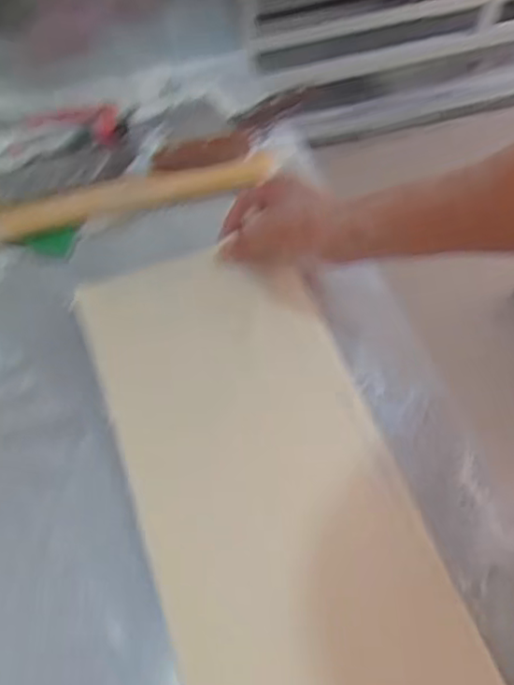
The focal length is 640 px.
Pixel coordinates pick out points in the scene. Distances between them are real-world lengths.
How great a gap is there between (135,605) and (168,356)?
21.7 cm

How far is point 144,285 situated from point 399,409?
271 millimetres

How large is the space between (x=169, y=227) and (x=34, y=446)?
29.1 centimetres

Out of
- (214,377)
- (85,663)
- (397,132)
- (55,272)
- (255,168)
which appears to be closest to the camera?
(85,663)

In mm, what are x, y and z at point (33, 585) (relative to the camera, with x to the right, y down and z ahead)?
(-170, 184, 476)

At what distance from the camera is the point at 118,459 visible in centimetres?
54.9

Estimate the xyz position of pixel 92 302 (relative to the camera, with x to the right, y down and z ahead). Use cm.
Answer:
(-15.8, -3.9, 61.4)

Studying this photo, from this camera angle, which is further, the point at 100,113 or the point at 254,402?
the point at 100,113

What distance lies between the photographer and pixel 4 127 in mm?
784

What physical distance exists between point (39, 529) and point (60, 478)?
46 millimetres

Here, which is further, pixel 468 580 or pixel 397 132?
pixel 397 132

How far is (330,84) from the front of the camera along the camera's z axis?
2.195 meters

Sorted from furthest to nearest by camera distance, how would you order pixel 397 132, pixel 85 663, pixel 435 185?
1. pixel 397 132
2. pixel 435 185
3. pixel 85 663

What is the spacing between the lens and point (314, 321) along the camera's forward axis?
2.079 feet

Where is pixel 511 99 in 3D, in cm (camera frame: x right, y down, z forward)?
(92.6, -88.5, 240.4)

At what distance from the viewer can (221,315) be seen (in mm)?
624

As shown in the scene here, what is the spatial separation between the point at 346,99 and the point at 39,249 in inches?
72.93

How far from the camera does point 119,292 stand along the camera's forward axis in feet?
2.054

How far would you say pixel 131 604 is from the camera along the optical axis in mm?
493

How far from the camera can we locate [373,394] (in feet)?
1.958

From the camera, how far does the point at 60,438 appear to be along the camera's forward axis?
1.804 ft

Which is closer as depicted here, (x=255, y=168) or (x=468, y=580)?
(x=468, y=580)

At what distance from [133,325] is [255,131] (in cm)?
33.4
